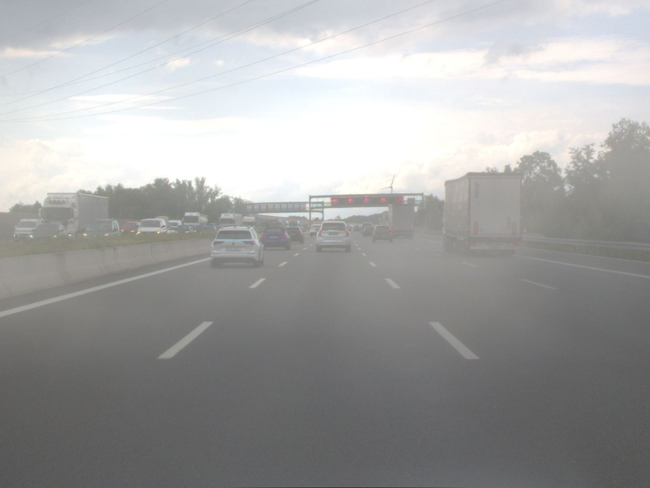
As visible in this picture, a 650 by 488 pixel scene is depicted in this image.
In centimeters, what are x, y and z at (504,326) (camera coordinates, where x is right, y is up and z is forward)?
(273, -124, 2111)

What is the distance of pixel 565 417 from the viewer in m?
11.3

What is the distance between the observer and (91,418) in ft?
36.3

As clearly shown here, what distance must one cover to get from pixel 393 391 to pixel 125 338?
22.4ft

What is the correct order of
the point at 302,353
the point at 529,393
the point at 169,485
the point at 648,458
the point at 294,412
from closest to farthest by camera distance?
the point at 169,485, the point at 648,458, the point at 294,412, the point at 529,393, the point at 302,353

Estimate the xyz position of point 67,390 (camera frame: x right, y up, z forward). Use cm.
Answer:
(-241, -136, 1302)

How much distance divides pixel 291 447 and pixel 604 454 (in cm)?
212

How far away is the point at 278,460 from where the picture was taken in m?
9.03

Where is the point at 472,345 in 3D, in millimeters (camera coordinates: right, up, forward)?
(1889, -1295, 17847)

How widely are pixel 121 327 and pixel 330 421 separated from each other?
402 inches

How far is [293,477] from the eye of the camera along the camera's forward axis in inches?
334

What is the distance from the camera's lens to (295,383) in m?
13.5

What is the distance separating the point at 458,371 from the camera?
574 inches

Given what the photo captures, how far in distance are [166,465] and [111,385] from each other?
14.8 ft

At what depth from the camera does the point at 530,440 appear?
9.92 m

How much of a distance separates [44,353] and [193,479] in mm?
8414

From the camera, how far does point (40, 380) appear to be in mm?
13887

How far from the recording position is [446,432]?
10498mm

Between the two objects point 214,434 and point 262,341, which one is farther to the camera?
point 262,341

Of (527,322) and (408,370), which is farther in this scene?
(527,322)

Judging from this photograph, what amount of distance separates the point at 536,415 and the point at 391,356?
200 inches

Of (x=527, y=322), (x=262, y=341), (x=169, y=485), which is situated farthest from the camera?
(x=527, y=322)
